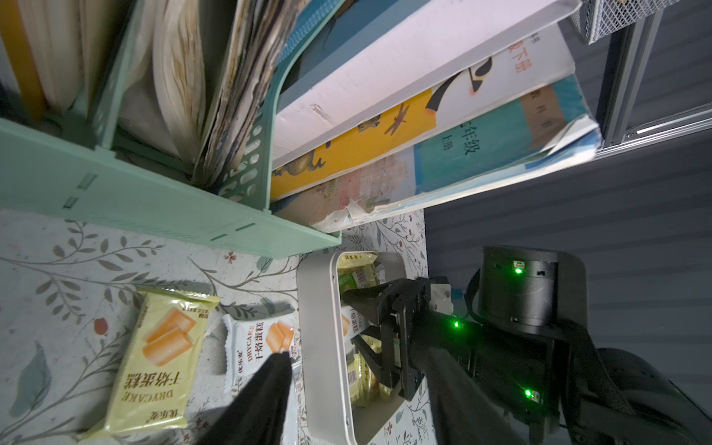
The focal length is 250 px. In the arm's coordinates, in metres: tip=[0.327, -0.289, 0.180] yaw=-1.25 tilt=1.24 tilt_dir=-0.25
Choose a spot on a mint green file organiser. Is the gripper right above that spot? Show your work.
Mint green file organiser: pixel (65, 178)
Spot straight below the gripper: (171, 358)
Gap right in the image ≈ -0.083 m
Gap up in the image ≈ 0.070 m
Image right, in the arm's axes = (cos(yaw), sin(yaw)) = (cos(-1.25), sin(-1.25)) = (0.315, -0.949)
Image up, in the arm's axes = (-sin(yaw), cos(yaw)) = (0.949, 0.315)
Move = gap right * image right + gap up * image up = -0.083 * (0.315, -0.949) + 0.070 * (0.949, 0.315) = (0.040, 0.101) m
Goal = tip + move = (0.327, -0.289) + (0.040, 0.101) = (0.367, -0.188) m
Length of the move = sqrt(0.040^2 + 0.101^2) = 0.109 m
Lined up (within 0.02 m)? 0.109 >= 0.02, so no
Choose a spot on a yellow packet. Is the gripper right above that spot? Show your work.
Yellow packet: pixel (157, 371)
Spot straight below the gripper: (171, 358)
Gap right in the image ≈ -0.006 m
Gap up in the image ≈ -0.006 m
Image right, in the arm's axes = (cos(yaw), sin(yaw)) = (cos(-1.25), sin(-1.25)) = (0.315, -0.949)
Image up, in the arm's axes = (-sin(yaw), cos(yaw)) = (0.949, 0.315)
Move = gap right * image right + gap up * image up = -0.006 * (0.315, -0.949) + (-0.006) * (0.949, 0.315) = (-0.008, 0.004) m
Goal = tip + move = (0.327, -0.289) + (-0.008, 0.004) = (0.319, -0.285) m
Length of the move = sqrt((-0.008)^2 + 0.004^2) = 0.009 m
Lined up (within 0.02 m)? 0.009 < 0.02, so yes
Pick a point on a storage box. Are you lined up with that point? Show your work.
Storage box: pixel (339, 424)
Spot straight below the gripper: (171, 358)
Gap right in the image ≈ 0.150 m
Gap up in the image ≈ -0.055 m
Image right, in the arm's axes = (cos(yaw), sin(yaw)) = (cos(-1.25), sin(-1.25)) = (0.315, -0.949)
Image up, in the arm's axes = (-sin(yaw), cos(yaw)) = (0.949, 0.315)
Move = gap right * image right + gap up * image up = 0.150 * (0.315, -0.949) + (-0.055) * (0.949, 0.315) = (-0.005, -0.160) m
Goal = tip + move = (0.327, -0.289) + (-0.005, -0.160) = (0.322, -0.449) m
Length of the move = sqrt((-0.005)^2 + (-0.160)^2) = 0.160 m
Lined up (within 0.02 m)? 0.160 >= 0.02, so no
